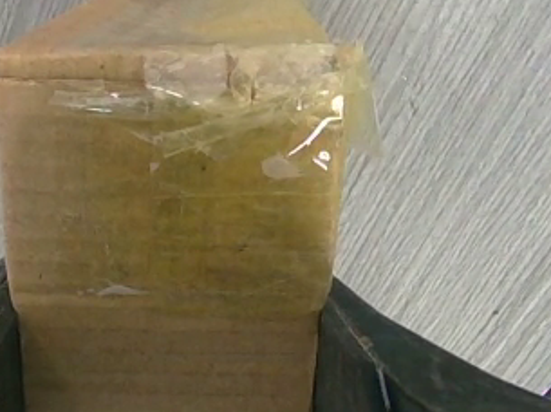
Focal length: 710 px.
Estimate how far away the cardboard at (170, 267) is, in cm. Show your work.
True span: about 5.0 cm
Endpoints: (10, 281), (334, 253)
Apparent span = sqrt((334 - 10)^2 + (281 - 253)^2) = 325 px
Distance from the camera = focal length * true span / apparent span = 710 * 5.0 / 325 = 10.9 cm
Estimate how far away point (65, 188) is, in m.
0.104
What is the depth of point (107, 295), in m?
0.109
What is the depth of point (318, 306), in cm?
10.9
